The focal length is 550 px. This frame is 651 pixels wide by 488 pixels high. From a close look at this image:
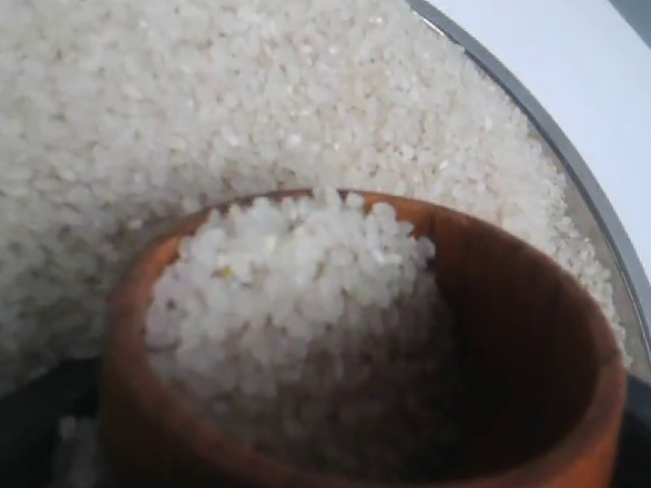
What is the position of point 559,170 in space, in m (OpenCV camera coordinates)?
(0.075, -0.024, 0.174)

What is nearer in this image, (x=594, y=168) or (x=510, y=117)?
(x=510, y=117)

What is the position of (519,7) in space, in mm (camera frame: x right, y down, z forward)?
(94, -115, 264)

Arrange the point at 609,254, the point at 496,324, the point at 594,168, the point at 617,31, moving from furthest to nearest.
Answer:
1. the point at 617,31
2. the point at 594,168
3. the point at 609,254
4. the point at 496,324

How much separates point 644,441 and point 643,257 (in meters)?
0.178

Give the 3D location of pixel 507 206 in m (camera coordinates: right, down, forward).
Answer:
(0.054, -0.011, 0.161)

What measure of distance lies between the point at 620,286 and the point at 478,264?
8.3 centimetres

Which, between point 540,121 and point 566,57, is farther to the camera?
point 566,57

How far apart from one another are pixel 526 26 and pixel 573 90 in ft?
0.126

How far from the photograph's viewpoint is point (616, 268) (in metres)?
0.167

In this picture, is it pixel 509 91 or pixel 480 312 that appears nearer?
pixel 480 312

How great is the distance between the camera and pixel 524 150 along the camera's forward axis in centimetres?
17.2

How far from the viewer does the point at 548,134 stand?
178 millimetres

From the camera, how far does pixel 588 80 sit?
0.859 feet

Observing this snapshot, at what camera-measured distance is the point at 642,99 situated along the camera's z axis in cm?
27.4

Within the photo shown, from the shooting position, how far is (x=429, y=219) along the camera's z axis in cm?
11.1

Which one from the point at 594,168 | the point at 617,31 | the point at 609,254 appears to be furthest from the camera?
the point at 617,31

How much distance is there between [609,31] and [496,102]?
6.35 inches

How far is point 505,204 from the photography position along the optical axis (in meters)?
0.161

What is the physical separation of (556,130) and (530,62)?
8.6 centimetres

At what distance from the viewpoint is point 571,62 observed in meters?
0.262

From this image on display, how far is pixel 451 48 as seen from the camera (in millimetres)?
175
